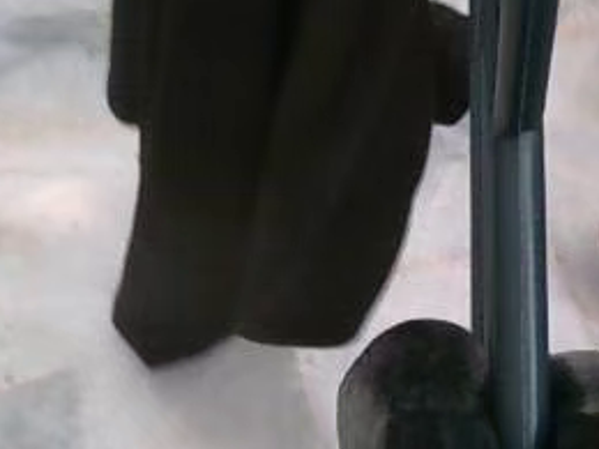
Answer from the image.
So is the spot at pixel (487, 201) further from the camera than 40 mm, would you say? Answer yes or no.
yes
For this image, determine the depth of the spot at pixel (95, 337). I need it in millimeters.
833 mm
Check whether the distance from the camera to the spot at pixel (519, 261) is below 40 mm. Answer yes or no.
no
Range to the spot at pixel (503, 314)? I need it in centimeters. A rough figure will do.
8 cm
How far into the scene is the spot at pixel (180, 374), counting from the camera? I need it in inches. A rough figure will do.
33 in
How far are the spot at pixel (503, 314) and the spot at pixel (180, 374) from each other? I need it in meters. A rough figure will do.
0.77 m
